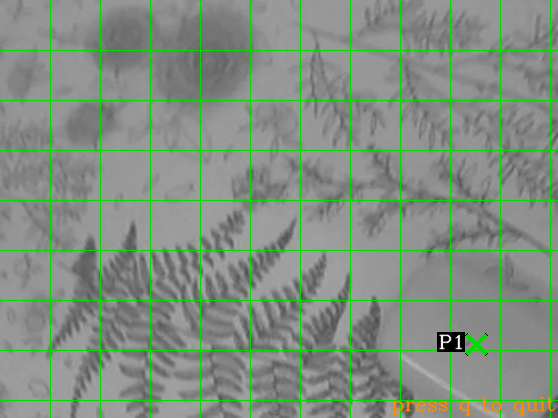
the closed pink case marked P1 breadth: 59 mm
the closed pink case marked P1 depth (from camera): 246 mm
